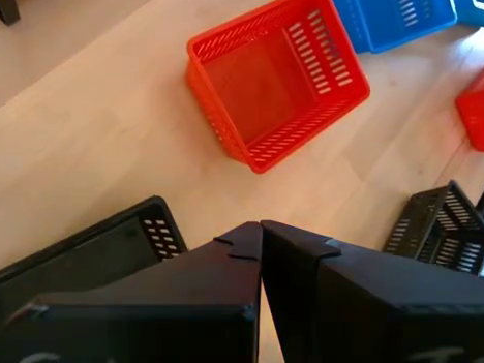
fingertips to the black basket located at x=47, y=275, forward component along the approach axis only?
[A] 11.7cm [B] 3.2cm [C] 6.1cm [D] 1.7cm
A
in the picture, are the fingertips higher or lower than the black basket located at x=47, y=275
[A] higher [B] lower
A
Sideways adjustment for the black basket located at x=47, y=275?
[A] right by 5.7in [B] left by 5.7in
B
